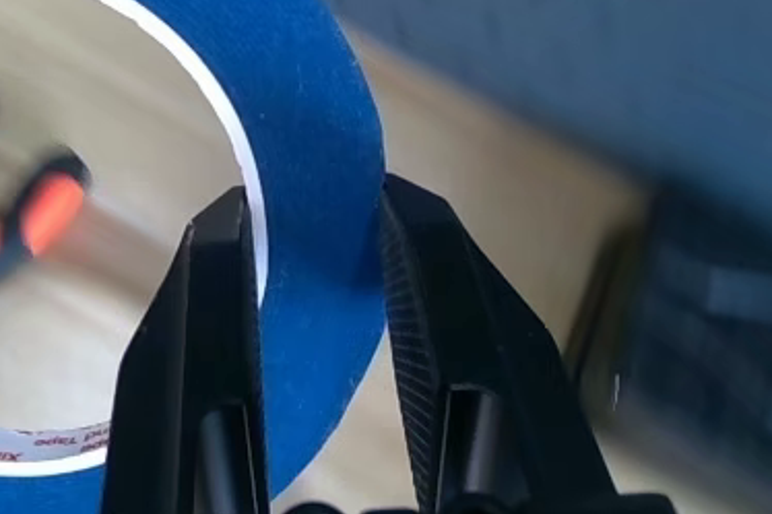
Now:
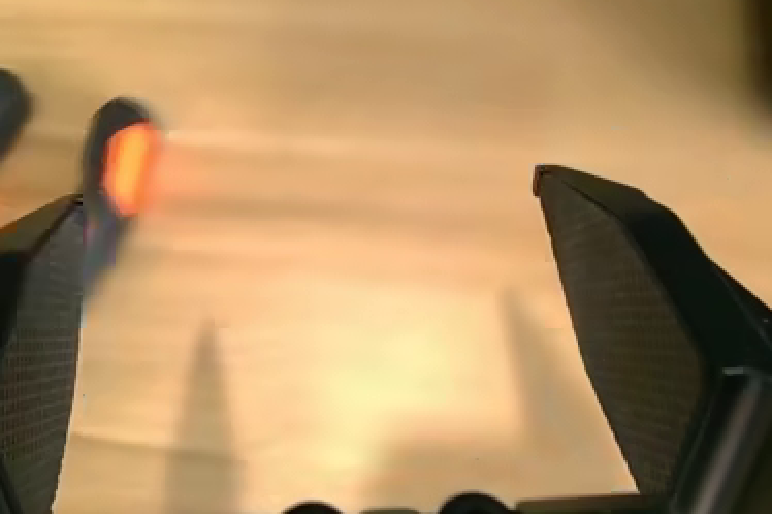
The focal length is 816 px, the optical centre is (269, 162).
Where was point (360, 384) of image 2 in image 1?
hidden
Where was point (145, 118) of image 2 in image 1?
[82, 173]
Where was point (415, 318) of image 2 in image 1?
hidden
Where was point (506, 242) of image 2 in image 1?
hidden
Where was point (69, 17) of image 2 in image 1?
[53, 53]
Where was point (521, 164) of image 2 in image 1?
hidden
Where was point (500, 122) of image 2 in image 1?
hidden
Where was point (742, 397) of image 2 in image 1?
on the gripper
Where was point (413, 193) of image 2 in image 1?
hidden
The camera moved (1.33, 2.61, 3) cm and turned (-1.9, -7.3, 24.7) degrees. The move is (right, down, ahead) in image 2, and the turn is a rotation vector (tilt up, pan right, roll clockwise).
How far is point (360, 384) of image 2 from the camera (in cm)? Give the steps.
Match in image 1: hidden, so can't triangulate
Depth by eye: about 21.2 cm
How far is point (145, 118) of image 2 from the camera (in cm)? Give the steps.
Match in image 1: (82, 173)
Lens distortion: small
With the camera's turn undone = (82, 173) rotated by (1.9, 7.3, -24.7) degrees = (201, 201)
Disparity in y = 201 - 118 = 83 px
Pixels from centre = 201 - 162 = 39 px
Depth = (focal length * move down - pixels from centre * move ahead) / disparity = (816 * 2.61 - 39 * 3) / 83 = (2129.76 - 117) / 83 = 2012.76 / 83 = 24.3 cm
